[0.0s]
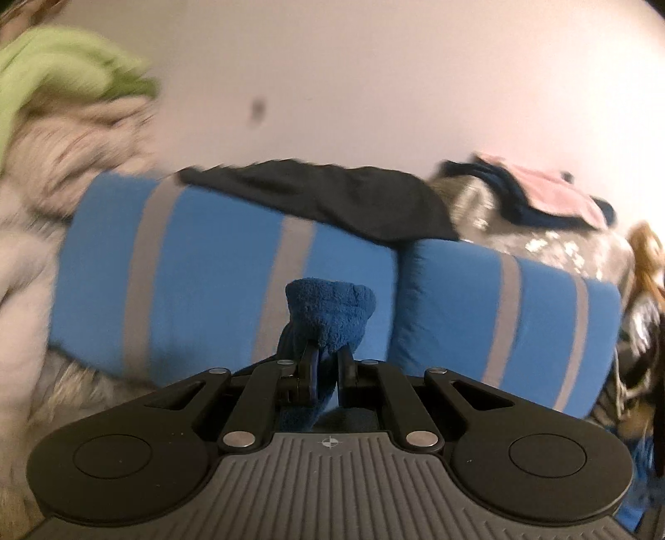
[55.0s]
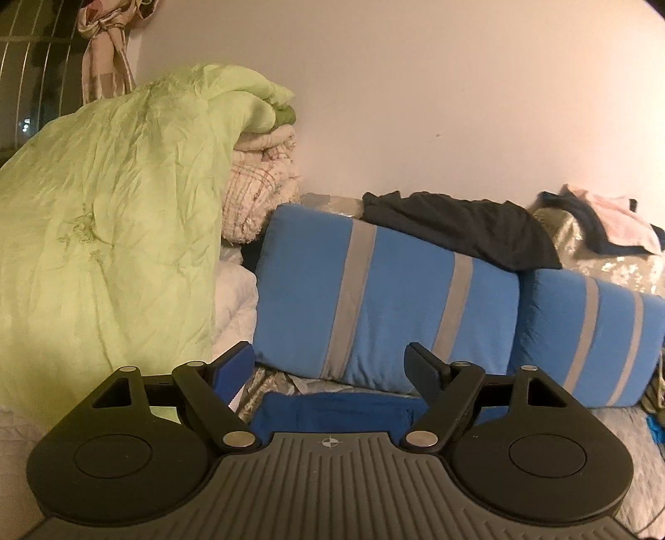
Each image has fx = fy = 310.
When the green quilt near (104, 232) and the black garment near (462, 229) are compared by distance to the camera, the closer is the green quilt.
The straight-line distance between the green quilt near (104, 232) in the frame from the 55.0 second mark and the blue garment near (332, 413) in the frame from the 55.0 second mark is 41.4 cm.
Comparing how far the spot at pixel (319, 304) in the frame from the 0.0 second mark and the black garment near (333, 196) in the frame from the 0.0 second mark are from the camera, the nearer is the spot at pixel (319, 304) in the frame from the 0.0 second mark.
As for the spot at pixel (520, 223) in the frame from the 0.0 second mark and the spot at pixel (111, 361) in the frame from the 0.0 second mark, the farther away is the spot at pixel (520, 223) in the frame from the 0.0 second mark.
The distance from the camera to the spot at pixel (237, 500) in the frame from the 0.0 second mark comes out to 4.2 cm.
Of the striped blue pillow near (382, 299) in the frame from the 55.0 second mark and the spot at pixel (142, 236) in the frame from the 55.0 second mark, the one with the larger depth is the striped blue pillow near (382, 299) in the frame from the 55.0 second mark.
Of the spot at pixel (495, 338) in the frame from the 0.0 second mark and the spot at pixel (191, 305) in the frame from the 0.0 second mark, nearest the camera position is the spot at pixel (191, 305) in the frame from the 0.0 second mark.
